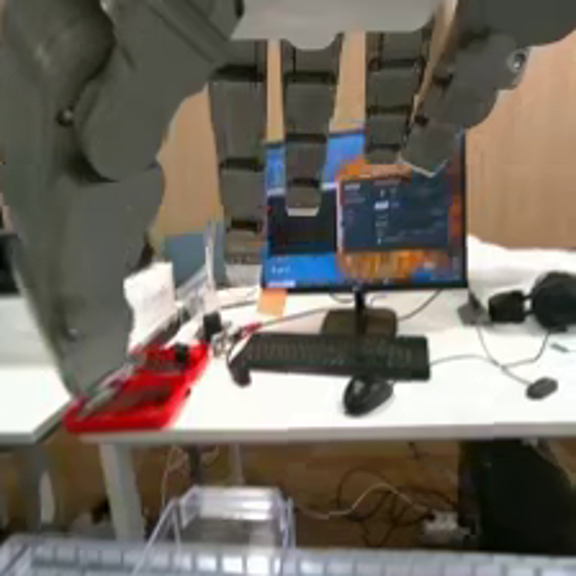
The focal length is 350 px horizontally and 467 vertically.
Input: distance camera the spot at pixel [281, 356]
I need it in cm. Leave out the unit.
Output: 83.7
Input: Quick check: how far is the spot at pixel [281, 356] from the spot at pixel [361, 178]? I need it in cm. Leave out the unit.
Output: 40.9
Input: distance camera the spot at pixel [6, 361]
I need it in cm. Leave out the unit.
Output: 101.1
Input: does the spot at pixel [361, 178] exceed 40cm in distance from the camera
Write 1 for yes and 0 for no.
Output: 1
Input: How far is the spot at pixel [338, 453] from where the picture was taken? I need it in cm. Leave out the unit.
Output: 183.6
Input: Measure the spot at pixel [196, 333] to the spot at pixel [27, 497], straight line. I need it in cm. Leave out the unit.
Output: 47.3
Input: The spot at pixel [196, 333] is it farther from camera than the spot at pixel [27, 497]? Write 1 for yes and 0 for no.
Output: 1
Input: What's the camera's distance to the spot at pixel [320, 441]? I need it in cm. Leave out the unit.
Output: 61.5
